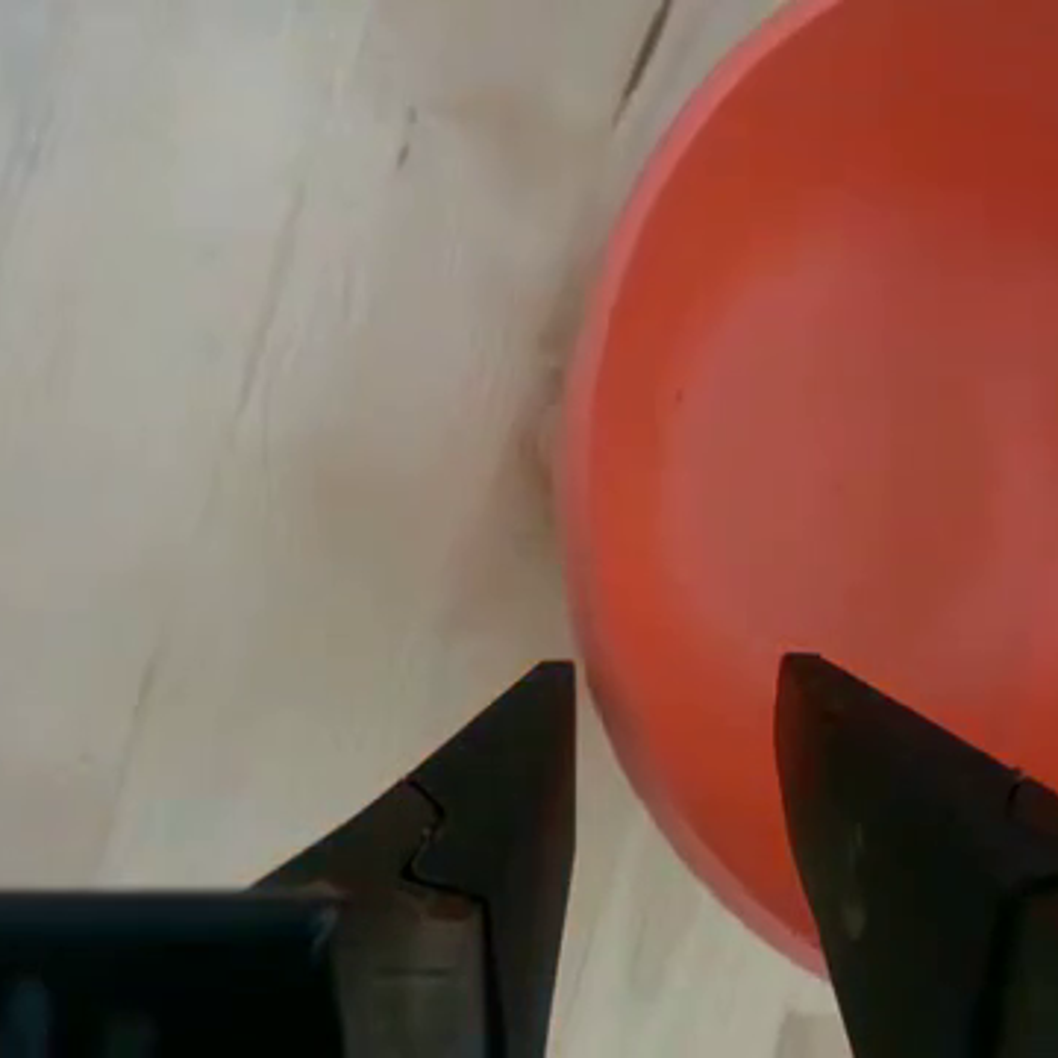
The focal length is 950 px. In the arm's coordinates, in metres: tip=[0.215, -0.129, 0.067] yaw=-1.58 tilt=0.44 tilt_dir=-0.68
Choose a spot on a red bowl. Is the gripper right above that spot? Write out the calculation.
Red bowl: at (1033, 442)
Going straight down, the gripper lands at: (616, 685)
Gap right in the image ~ 0.104 m
Gap up in the image ~ 0.038 m
Image right, in the arm's axes = (cos(yaw), sin(yaw)) = (cos(-1.58), sin(-1.58)) = (-0.009, -1.000)
Image up, in the arm's axes = (-sin(yaw), cos(yaw)) = (1.000, -0.009)
Move = gap right * image right + gap up * image up = 0.104 * (-0.009, -1.000) + 0.038 * (1.000, -0.009) = (0.037, -0.104) m
Target = tip + move = (0.215, -0.129) + (0.037, -0.104) = (0.252, -0.233) m
Length of the move = sqrt(0.037**2 + (-0.104)**2) = 0.110 m
Lined up (within 0.02 m)? 0.110 >= 0.02, so no
